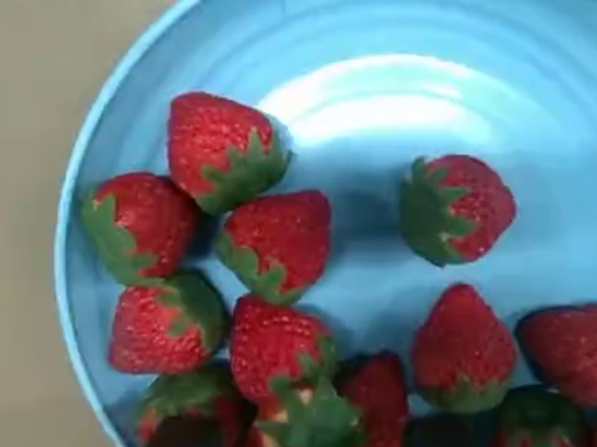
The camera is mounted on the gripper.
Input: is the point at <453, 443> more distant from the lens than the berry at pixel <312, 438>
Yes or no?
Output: No
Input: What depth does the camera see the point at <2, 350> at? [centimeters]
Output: 21.2
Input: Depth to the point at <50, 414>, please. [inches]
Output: 8.5
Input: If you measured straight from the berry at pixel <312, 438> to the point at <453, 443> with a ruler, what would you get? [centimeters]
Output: 4.2
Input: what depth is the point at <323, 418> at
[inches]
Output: 6.0
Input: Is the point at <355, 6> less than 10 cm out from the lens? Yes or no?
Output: No
